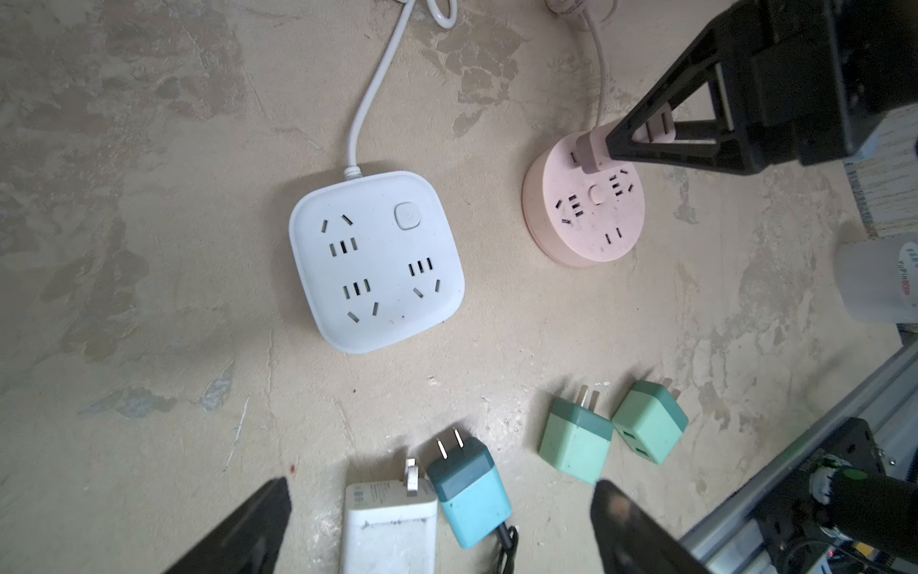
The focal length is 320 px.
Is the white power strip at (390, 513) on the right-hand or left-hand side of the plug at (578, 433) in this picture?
left

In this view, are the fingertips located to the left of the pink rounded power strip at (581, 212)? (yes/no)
yes

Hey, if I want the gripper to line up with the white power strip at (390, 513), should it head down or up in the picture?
down

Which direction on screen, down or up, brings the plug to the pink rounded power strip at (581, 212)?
up

